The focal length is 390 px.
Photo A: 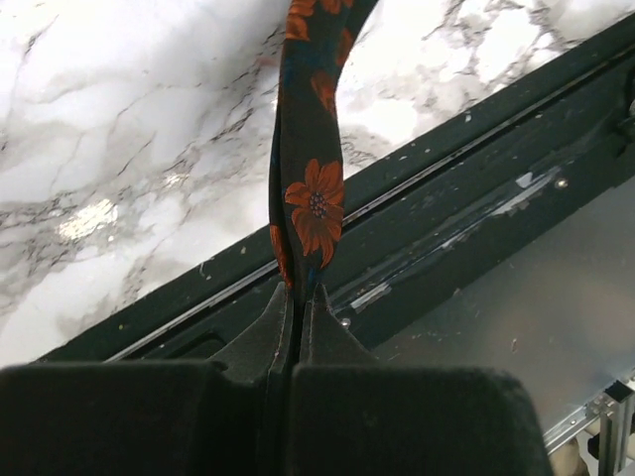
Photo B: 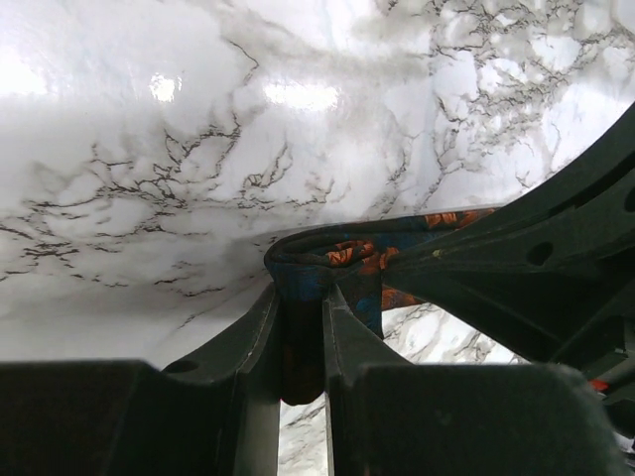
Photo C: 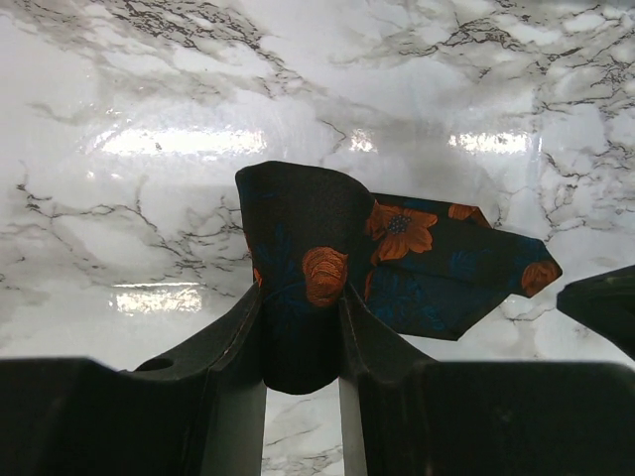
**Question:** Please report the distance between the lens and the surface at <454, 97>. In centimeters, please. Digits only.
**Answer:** 21

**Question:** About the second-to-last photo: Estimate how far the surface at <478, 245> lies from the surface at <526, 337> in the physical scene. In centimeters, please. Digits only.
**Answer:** 5

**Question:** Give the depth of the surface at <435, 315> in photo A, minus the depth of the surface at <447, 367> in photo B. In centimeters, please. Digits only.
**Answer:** 34

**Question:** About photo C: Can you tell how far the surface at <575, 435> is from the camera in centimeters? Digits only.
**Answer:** 3

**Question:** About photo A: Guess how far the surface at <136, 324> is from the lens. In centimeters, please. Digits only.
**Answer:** 26

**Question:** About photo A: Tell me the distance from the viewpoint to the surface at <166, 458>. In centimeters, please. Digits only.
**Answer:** 3

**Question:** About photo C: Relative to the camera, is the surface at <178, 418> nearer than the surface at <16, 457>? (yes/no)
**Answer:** No

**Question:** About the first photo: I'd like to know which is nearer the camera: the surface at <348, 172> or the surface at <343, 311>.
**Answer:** surface at <348, 172>

